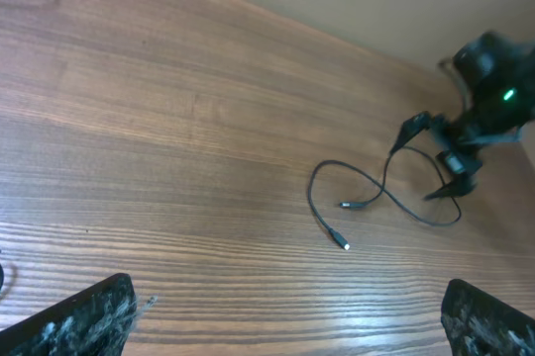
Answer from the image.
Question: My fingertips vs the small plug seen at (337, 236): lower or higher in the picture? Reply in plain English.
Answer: In the picture, the fingertips appear lower than the small plug seen at (337, 236).

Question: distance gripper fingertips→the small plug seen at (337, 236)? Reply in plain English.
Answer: Looks like 15.3 in.

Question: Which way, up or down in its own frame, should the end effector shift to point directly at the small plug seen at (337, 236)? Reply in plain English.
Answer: You'd move down.

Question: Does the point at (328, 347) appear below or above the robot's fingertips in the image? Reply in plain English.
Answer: In the image, the point at (328, 347) is below the robot's fingertips.

